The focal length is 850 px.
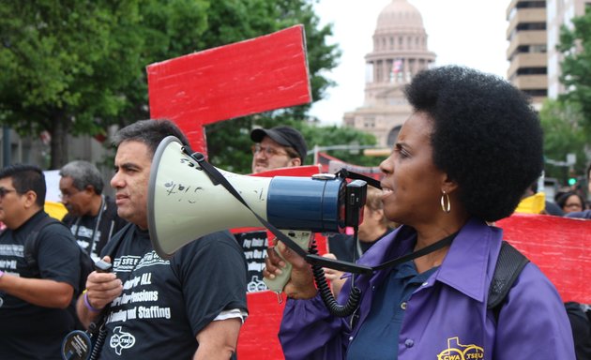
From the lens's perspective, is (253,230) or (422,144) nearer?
(422,144)

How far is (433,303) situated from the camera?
2229 millimetres

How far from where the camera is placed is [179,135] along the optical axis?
3.35 m

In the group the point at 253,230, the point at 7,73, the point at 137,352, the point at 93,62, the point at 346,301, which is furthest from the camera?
the point at 93,62

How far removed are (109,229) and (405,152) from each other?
4521 mm

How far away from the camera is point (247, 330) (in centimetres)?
438

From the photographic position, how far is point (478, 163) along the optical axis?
2.28 meters

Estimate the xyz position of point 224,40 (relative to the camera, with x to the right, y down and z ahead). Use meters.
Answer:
(-1.80, -3.54, 21.59)

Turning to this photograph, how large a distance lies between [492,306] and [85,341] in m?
1.76

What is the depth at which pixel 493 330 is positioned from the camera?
2123mm

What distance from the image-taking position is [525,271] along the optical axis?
2160 millimetres

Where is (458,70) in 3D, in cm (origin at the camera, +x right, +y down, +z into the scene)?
(46, -31, 242)

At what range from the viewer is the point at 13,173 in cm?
511

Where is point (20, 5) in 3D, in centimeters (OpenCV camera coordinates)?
(-404, -256, 1245)

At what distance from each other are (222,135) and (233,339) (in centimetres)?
2069

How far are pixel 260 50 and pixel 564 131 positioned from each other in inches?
2288

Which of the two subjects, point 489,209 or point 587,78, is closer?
point 489,209

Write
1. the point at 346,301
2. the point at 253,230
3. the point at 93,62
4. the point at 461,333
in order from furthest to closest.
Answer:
the point at 93,62
the point at 253,230
the point at 346,301
the point at 461,333

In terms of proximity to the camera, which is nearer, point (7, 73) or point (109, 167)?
point (7, 73)

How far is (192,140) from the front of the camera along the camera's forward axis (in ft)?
16.3

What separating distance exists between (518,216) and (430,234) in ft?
7.29

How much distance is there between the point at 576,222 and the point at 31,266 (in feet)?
9.50

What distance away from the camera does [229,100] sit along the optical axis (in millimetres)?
4871
